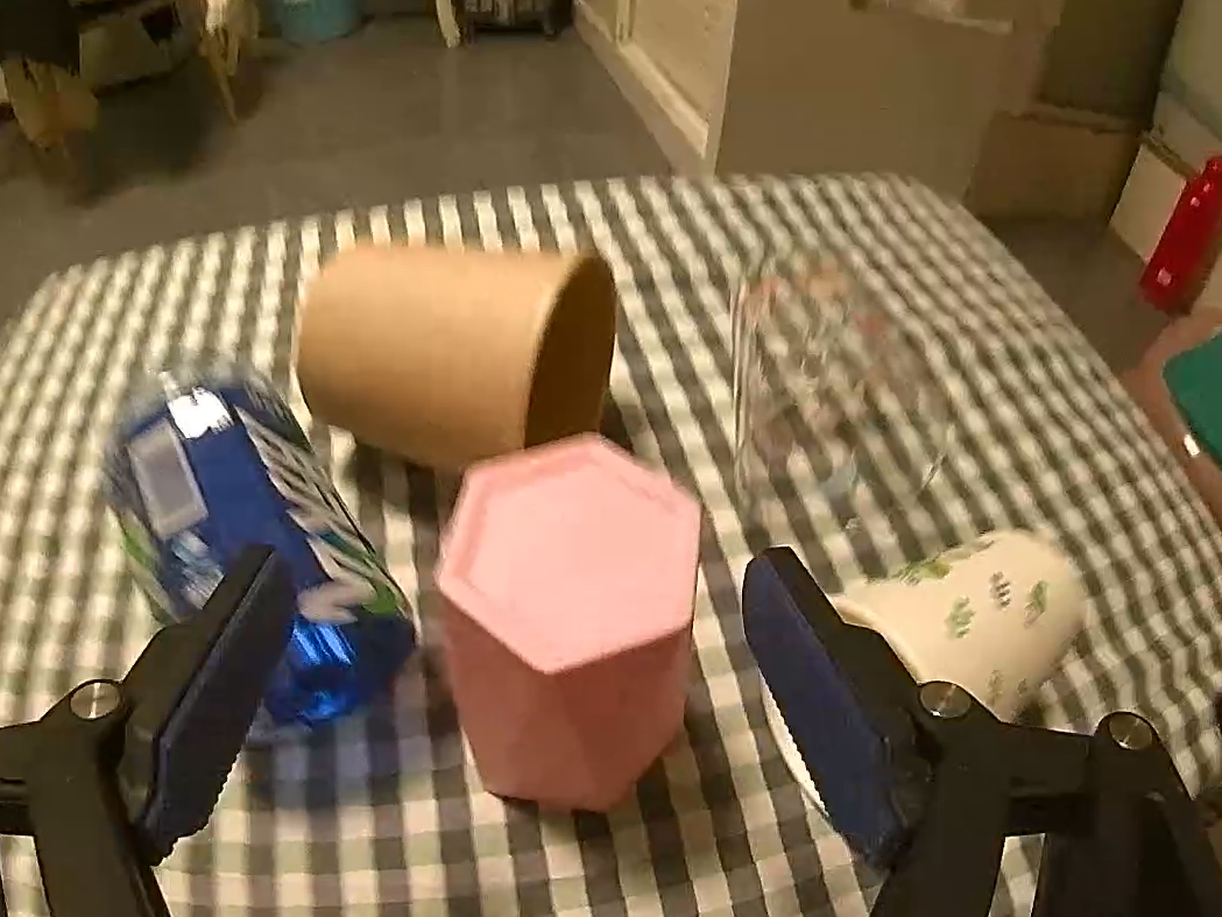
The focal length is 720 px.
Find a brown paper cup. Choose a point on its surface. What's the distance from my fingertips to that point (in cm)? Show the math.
Where the fingertips would meet: pixel (515, 555), depth ≈ 13.1 cm
Brown paper cup: pixel (443, 355), depth ≈ 20.8 cm
Ahead = object depth - fingertip depth = 20.8 - 13.1 = 7.7 cm
Right of the fingertips ≈ -2.1 cm
Down from the fingertips ≈ -3.9 cm
Distance = √(ahead² + right² + down²) = √(7.7² + (-2.1)² + (-3.9)²) = 8.9 cm
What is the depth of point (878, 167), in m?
1.218
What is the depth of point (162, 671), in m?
0.075
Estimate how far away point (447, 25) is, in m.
2.030
